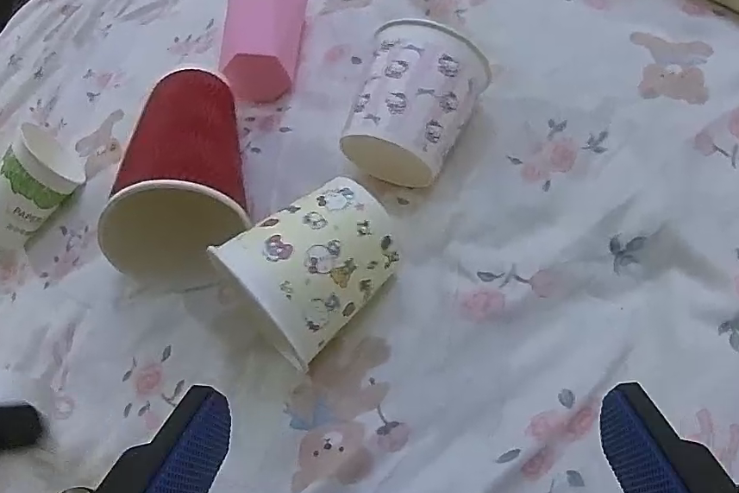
1. Which side of the image would the green-banded white cup at pixel 28,188 move toward on its way to the cartoon-print cup at pixel 312,266, the left or the right?
(a) left
(b) right
(b) right
2. The faceted pink cup at pixel 262,33 is the target. Which way does the green-banded white cup at pixel 28,188 have to move in the image to reach it, right or left?
(a) left
(b) right
(b) right
3. Horizontal direction for moving the ribbed red cup at pixel 178,184 to the green-banded white cup at pixel 28,188? (left/right)
(a) right
(b) left
(b) left
4. compared to the faceted pink cup at pixel 262,33, is the cartoon-print cup at pixel 312,266 farther from or closer to the camera?
(a) farther
(b) closer
(b) closer
5. To put the faceted pink cup at pixel 262,33 where the pink-patterned cup at pixel 416,102 is, should it go right or left in the photo?
(a) right
(b) left
(a) right
6. For moving the ribbed red cup at pixel 178,184 to the faceted pink cup at pixel 262,33, state the direction in the image: up or down.
(a) down
(b) up
(b) up
